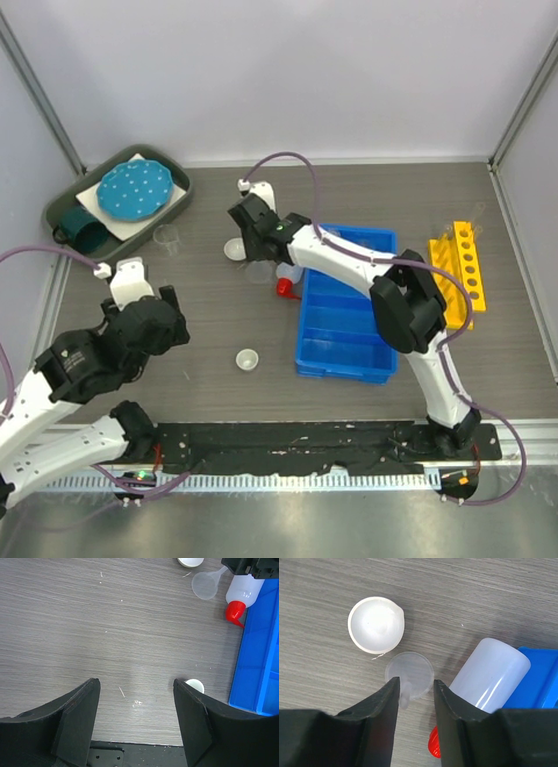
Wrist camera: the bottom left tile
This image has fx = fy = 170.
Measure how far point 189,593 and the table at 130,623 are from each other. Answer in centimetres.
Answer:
14.8 cm.
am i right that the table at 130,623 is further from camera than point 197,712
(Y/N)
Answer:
Y.
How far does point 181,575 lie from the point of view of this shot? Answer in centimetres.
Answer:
37.5 cm.
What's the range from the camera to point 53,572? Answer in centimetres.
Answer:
33.4 cm.
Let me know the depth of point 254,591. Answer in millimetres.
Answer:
342 mm.
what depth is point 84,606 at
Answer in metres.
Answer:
0.340 m.
